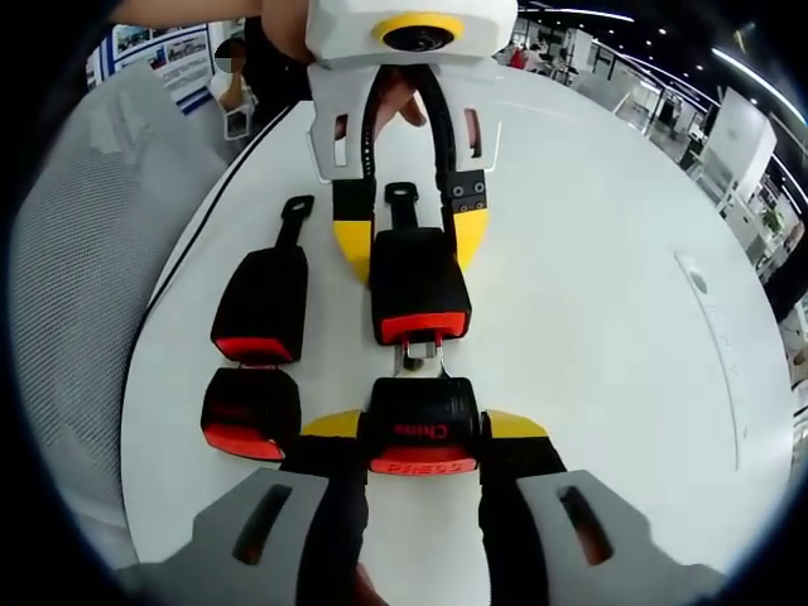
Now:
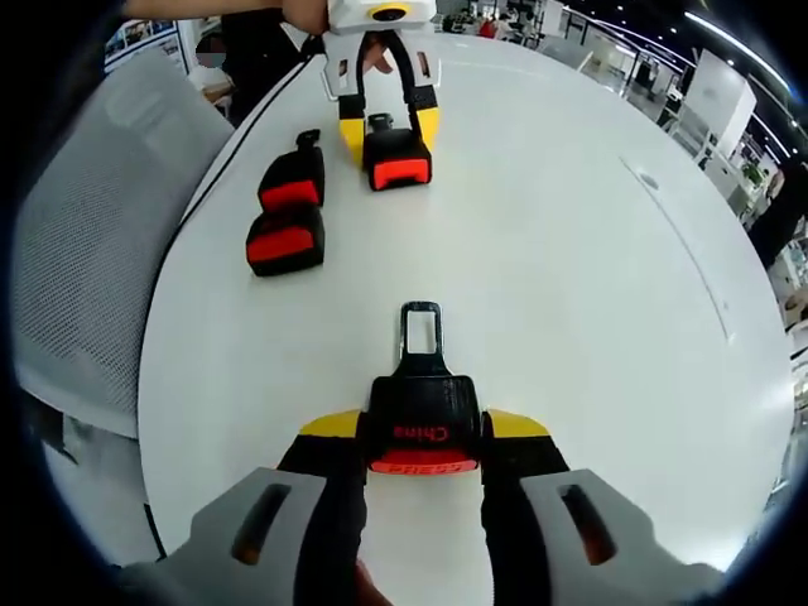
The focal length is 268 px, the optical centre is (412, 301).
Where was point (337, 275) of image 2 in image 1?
hidden
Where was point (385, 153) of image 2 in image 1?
[398, 291]
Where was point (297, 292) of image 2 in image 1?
hidden
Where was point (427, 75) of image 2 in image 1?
[476, 150]
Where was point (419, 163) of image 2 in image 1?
[449, 314]
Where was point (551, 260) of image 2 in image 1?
[591, 453]
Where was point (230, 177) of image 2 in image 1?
[204, 251]
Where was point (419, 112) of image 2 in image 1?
[458, 217]
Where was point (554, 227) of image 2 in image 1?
[606, 397]
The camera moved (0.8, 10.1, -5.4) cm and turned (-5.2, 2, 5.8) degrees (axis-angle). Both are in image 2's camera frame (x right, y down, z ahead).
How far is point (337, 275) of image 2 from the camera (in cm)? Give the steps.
In image 1: hidden, so can't triangulate
Depth by eye ≈ 16.9 cm
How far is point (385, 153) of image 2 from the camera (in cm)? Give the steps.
In image 1: (398, 291)
Lens distortion: too large to triangulate
Depth by eye ≈ 18.9 cm
